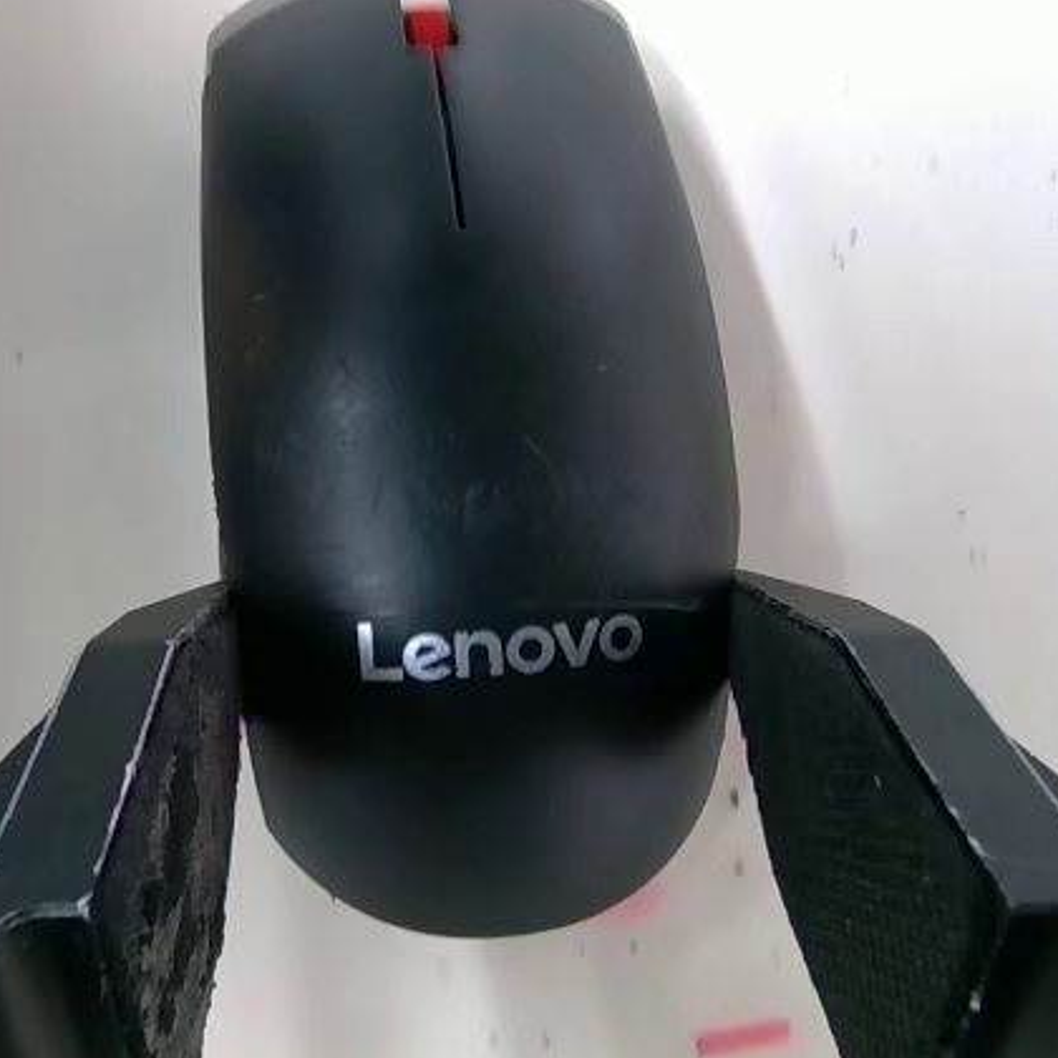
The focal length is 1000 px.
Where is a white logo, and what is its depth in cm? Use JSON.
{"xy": [532, 648], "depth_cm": 8.6}
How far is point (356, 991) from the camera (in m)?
0.117
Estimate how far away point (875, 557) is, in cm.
13.0
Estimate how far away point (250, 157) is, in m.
0.106
